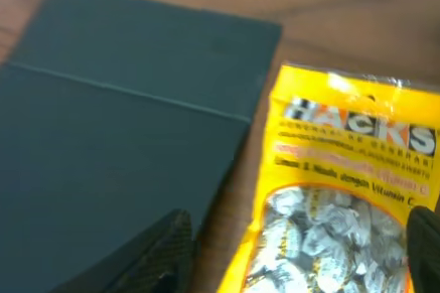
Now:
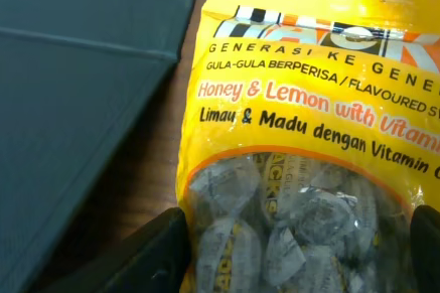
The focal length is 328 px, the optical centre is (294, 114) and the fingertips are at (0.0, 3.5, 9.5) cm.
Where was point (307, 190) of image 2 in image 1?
[332, 207]
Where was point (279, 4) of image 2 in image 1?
[316, 97]
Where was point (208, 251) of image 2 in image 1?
[276, 236]
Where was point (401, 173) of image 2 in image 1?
[388, 200]
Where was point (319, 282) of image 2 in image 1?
[336, 255]
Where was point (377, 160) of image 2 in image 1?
[375, 193]
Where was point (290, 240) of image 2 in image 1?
[323, 232]
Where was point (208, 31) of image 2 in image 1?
[277, 111]
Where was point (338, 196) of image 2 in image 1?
[349, 211]
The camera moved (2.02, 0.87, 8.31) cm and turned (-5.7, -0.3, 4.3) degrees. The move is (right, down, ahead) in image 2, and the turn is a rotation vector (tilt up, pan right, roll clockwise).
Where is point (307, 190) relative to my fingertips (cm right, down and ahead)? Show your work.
In image 1: (332, 207)
Lens distortion: small
Corrected for the turn = (332, 207) rotated by (5.7, 0.3, -4.3) degrees = (338, 170)
Disparity in x = 338 − 307 = 31 px
Pixels from centre = 338 − 294 = 44 px
Depth = (focal length × move right − pixels from centre × move ahead) / disparity = (328 × 2.02 − 44 × 8.31) / 31 = (662.56 − 365.64) / 31 = 296.92 / 31 = 9.6 cm
Right of the camera = (x − centre x) × depth / focal length = (307 − 294) × 9.6 / 328 = 0.4 cm
Down from the camera = (y − centre y) × depth / focal length = (190 − 114) × 9.6 / 328 = 2.2 cm
Offset = (right, down, depth) − fingertips = (0.4, 2.2, 9.6) − (0.0, 3.5, 9.5) = (0.4, -1.3, 0.1) cm
Between the fingers? maybe
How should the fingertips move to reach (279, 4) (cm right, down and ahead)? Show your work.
In image 1: (316, 97)
Lens distortion: small
Corrected for the turn = (316, 97) rotated by (5.7, 0.3, -4.3) degrees = (315, 62)
Disparity in y = 62 − 4 = 58 px
Pixels from centre = 62 − 114 = -52 px
Depth = (focal length × move down − pixels from centre × move ahead) / disparity = (328 × 0.87 − (-52) × 8.31) / 58 = (285.36 − (-432.12)) / 58 = 717.48 / 58 = 12.4 cm
Right of the camera = (x − centre x) × depth / focal length = (279 − 294) × 12.4 / 328 = -0.6 cm
Down from the camera = (y − centre y) × depth / focal length = (4 − 114) × 12.4 / 328 = -4.2 cm
Offset = (right, down, depth) − fingertips = (-0.6, -4.2, 12.4) − (0.0, 3.5, 9.5) = (-0.6, -7.7, 2.9) cm
Between the fingers? no
